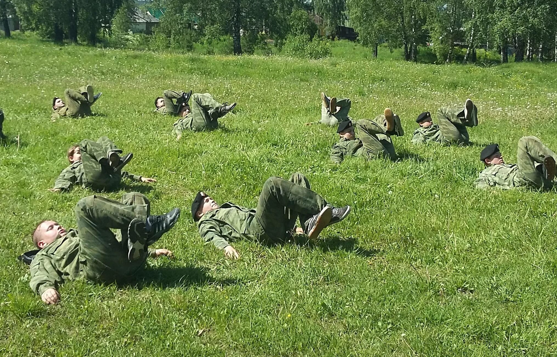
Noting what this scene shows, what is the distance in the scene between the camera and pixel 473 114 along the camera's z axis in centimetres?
1230

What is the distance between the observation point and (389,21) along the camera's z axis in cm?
4598

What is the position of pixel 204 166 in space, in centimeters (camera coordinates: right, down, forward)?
(-143, -24, 1044)

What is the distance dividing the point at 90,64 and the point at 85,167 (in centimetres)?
2117

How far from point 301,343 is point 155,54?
2955cm

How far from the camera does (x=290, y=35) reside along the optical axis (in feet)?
144

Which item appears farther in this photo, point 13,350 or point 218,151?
point 218,151

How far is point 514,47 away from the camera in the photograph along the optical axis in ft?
149

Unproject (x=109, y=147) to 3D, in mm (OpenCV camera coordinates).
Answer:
(-2813, -522, 8996)

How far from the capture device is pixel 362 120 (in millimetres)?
11278

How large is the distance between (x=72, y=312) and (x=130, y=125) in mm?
9824

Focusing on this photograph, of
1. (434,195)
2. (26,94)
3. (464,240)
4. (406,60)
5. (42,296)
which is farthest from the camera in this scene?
(406,60)

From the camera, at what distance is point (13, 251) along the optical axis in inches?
256

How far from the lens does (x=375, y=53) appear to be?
52848mm

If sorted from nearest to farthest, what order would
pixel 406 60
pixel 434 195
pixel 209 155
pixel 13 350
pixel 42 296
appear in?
pixel 13 350, pixel 42 296, pixel 434 195, pixel 209 155, pixel 406 60

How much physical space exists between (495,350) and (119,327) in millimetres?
3207

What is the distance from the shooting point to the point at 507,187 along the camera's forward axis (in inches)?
354

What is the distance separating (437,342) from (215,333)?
189 centimetres

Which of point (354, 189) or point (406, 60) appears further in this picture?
point (406, 60)

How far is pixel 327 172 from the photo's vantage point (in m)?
10.2

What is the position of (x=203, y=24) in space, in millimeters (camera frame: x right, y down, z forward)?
(-6742, -13893, 48874)

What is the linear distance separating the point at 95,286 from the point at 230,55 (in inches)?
1244

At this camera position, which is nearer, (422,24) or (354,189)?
(354,189)
